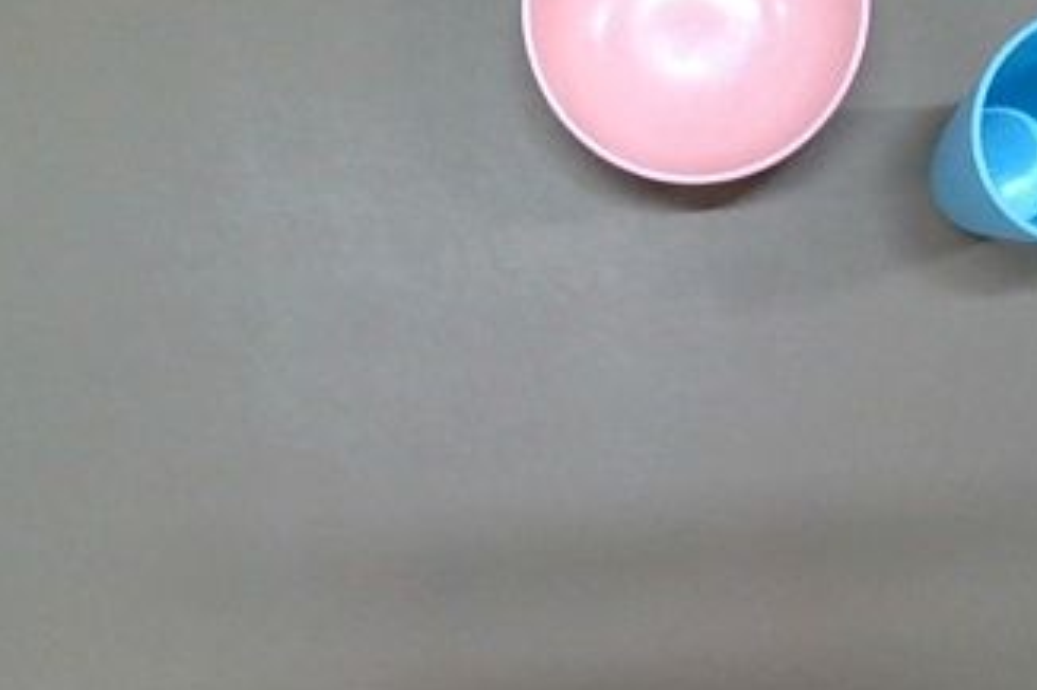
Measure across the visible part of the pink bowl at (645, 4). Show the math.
Actual size ≈ 13.6 cm
Opposite edges: (523, 4), (866, 4)
Size in pixels = 866 − 523 = 343 px
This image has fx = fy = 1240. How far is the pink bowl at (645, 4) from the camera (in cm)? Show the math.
Distance = focal length × actual size ÷ size in pixels = 1240 × 13.6 ÷ 343 = 49.2 cm
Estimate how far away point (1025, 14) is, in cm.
52.4
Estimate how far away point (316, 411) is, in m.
0.554
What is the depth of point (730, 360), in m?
0.545
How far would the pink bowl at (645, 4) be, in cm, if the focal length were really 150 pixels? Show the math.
Distance = focal length × actual size ÷ size in pixels = 150 × 13.6 ÷ 343 = 5.9 cm
